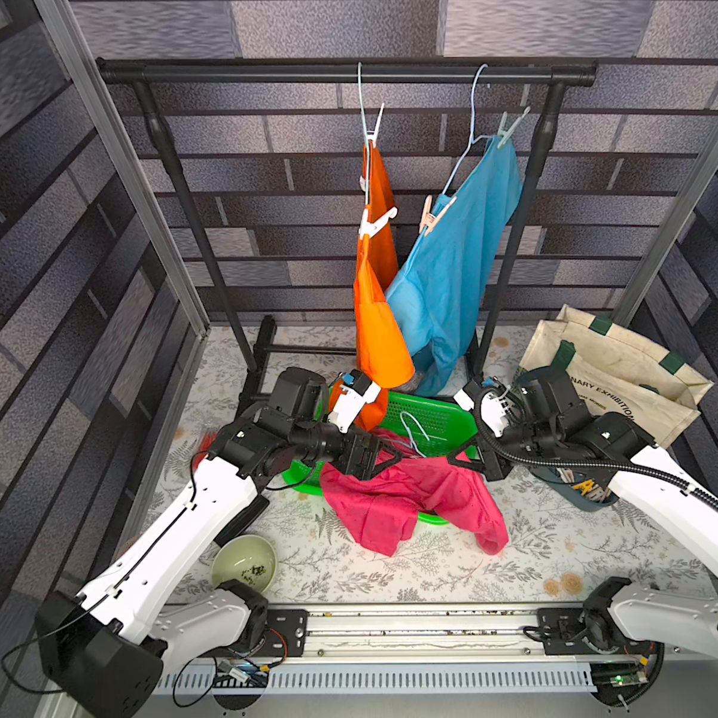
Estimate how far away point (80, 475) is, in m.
0.784
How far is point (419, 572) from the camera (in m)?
0.825
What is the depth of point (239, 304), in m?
1.215
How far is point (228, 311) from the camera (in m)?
0.925
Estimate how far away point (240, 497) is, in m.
0.491
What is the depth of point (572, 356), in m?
0.877
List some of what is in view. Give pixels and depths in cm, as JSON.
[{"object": "green ceramic bowl", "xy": [240, 559], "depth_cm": 81.7}]
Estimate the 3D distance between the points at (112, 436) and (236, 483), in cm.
55.4
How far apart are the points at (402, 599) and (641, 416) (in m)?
0.576
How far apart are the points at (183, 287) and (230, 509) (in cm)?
82.9
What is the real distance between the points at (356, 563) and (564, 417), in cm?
50.9
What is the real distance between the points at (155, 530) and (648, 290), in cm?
121.6
